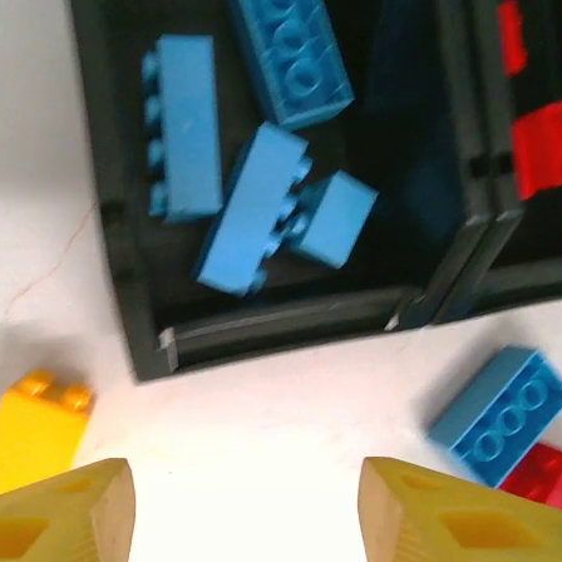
[request] Give me the longest visible dimension of the blue brick @ (501,414).
[reply] Probably 63 millimetres.
[request] Between the blue brick @ (501,414) and the yellow brick @ (30,433), which is nearer the lens?
[reply] The yellow brick is closer.
[request] How far are the blue brick @ (501,414) and the yellow brick @ (30,433) from each other?
[reply] 200 millimetres
